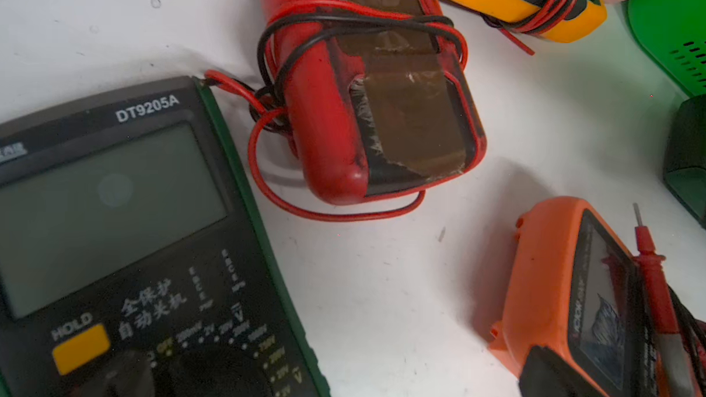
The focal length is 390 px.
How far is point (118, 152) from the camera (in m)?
0.126
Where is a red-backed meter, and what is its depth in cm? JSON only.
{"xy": [576, 307], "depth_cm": 15.7}
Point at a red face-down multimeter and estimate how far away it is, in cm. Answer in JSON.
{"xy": [385, 129], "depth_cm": 14.8}
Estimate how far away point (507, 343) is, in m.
0.165
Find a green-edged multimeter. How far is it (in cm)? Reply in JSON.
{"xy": [90, 227], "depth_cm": 11.8}
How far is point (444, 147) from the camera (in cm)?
16.0
